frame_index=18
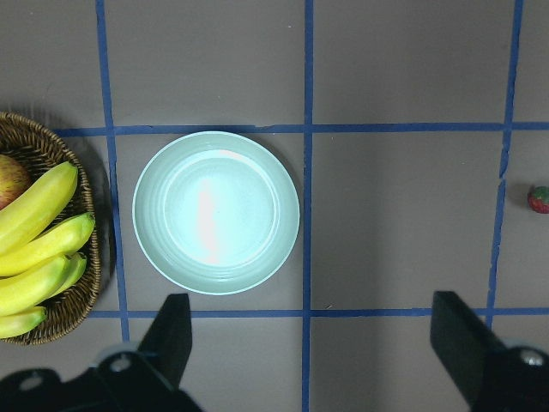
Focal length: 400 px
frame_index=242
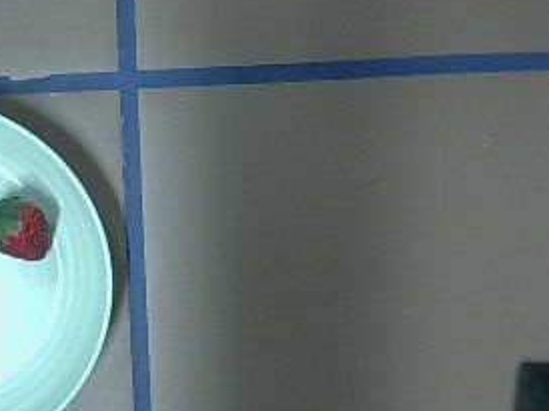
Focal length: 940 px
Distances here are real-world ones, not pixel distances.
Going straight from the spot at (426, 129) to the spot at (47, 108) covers 20 centimeters.
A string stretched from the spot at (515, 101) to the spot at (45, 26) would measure 25 centimeters.
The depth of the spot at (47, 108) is 49 centimeters.
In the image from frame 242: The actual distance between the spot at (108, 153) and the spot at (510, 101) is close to 22 centimeters.
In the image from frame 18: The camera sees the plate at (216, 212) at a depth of 50 centimeters.
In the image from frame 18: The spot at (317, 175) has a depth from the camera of 49 centimeters.
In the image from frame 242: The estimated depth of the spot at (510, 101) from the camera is 51 centimeters.
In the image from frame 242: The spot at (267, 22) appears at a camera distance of 49 centimeters.
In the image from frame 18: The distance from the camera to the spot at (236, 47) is 47 centimeters.
